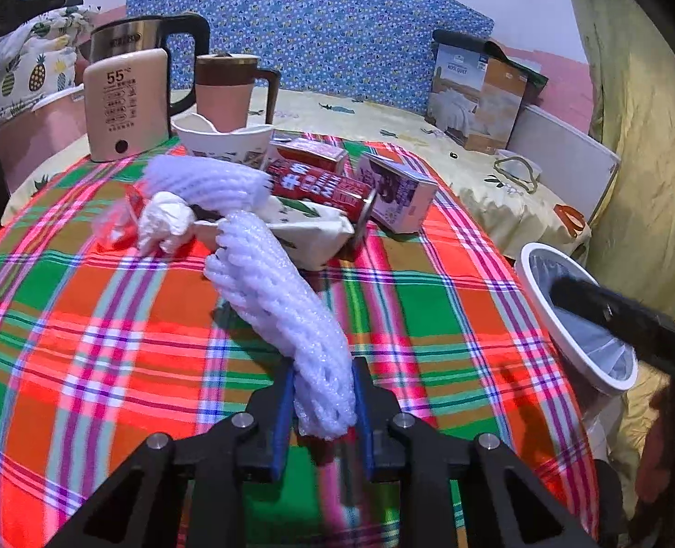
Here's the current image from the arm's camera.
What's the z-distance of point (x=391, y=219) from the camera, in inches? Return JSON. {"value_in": 9.4}
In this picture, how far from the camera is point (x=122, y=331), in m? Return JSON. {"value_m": 0.127}
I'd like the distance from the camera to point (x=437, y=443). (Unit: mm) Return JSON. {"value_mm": 66}
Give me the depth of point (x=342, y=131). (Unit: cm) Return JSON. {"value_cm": 80.5}
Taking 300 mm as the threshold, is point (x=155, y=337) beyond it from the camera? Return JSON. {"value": false}
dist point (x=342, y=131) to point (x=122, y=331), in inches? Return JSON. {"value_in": 32.9}
